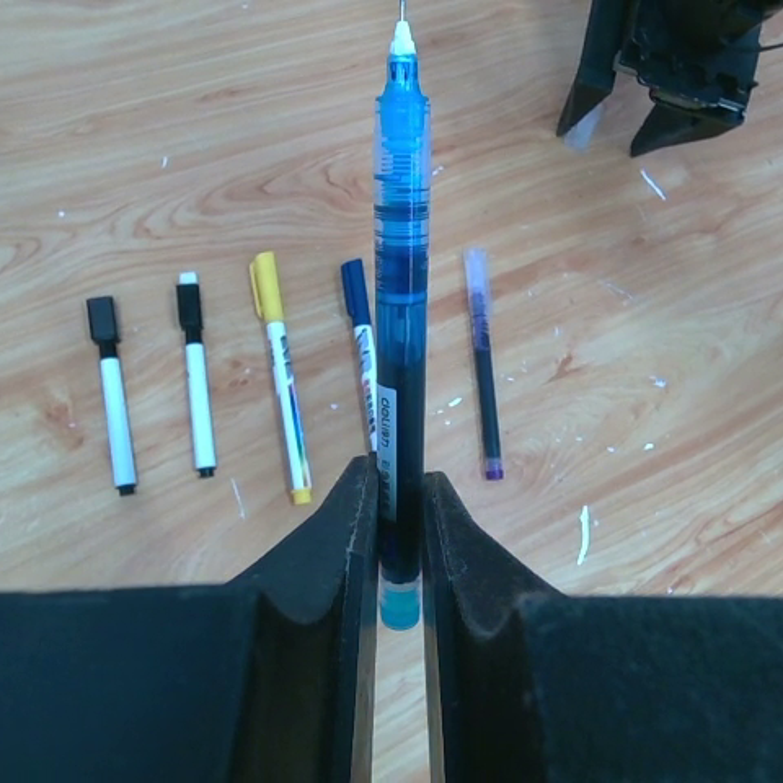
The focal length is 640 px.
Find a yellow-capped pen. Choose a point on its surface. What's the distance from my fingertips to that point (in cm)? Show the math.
Where the fingertips would meet: at (401, 476), depth ≈ 14.9 cm
Yellow-capped pen: at (261, 269), depth ≈ 35.5 cm
Ahead = object depth - fingertip depth = 35.5 - 14.9 = 20.6 cm
Right of the fingertips ≈ -7.9 cm
Down from the fingertips ≈ -8.9 cm
Straight-line distance = sqrt(ahead^2 + right^2 + down^2) = sqrt(20.6^2 + (-7.9)^2 + (-8.9)^2) = 23.8 cm
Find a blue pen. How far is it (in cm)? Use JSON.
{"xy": [400, 137], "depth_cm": 10.3}
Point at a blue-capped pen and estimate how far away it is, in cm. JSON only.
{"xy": [356, 300], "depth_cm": 36.2}
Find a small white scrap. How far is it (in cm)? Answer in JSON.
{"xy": [584, 514], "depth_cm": 37.1}
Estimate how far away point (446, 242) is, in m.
0.395
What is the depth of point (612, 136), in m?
0.444
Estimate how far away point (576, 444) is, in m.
0.381
